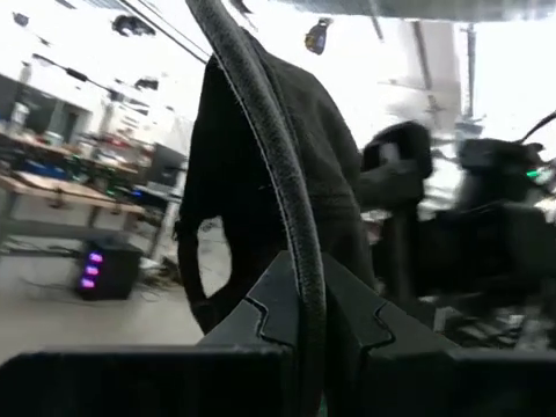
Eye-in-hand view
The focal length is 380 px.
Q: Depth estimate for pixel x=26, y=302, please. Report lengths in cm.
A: In camera coordinates, pixel x=26, y=302 has a depth of 277.6 centimetres.
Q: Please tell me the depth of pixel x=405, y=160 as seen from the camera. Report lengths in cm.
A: The distance between the lens and pixel x=405, y=160 is 27.9 centimetres.
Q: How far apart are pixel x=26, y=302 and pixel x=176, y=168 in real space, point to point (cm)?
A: A straight line from pixel x=26, y=302 to pixel x=176, y=168 would be 197.6 centimetres long.
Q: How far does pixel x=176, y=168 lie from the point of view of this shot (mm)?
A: In this image, the depth of pixel x=176, y=168 is roughly 4170 millimetres.
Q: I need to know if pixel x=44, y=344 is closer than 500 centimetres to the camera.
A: Yes.
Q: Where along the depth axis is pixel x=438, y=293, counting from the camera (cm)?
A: The camera is separated from pixel x=438, y=293 by 25.8 centimetres.
